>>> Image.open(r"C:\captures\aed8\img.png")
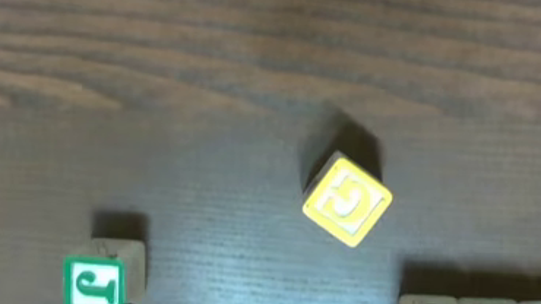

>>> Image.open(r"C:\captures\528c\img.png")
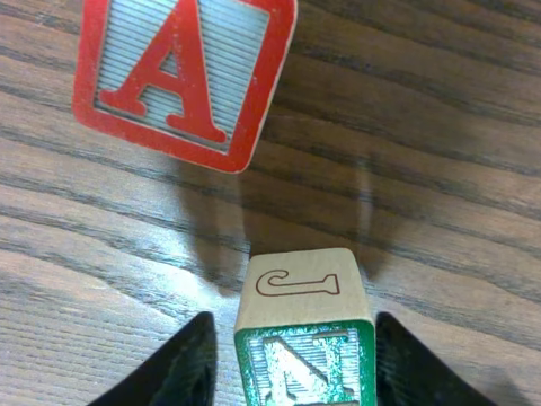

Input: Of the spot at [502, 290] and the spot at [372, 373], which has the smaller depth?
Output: the spot at [372, 373]
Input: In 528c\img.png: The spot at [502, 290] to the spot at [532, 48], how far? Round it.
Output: Approximately 3 in.
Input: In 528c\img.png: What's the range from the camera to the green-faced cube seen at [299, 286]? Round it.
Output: That's 3 in.
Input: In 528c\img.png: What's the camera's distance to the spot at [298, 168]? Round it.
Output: 4 in or so.
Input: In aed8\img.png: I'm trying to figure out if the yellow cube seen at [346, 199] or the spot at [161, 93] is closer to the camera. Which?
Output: Should be the yellow cube seen at [346, 199].
